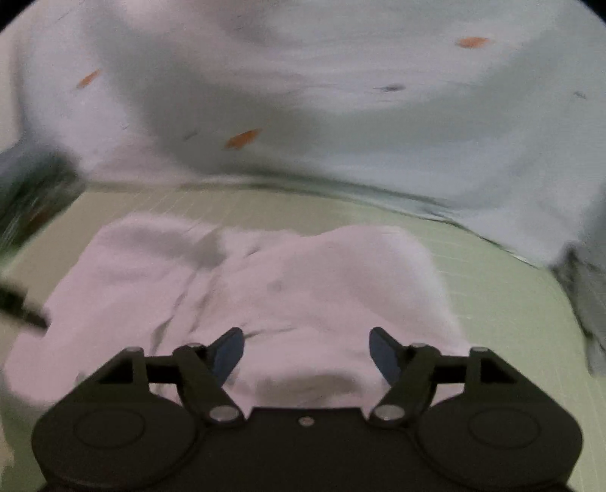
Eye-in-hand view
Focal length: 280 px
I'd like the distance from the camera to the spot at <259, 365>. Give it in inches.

10.5 in.

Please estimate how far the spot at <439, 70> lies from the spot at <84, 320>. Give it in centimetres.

68.6 cm.

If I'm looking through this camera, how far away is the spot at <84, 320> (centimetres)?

27.3 cm.

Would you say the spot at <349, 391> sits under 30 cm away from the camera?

Yes.

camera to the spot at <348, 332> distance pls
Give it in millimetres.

303 mm.

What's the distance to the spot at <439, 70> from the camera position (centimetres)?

39.0 cm.

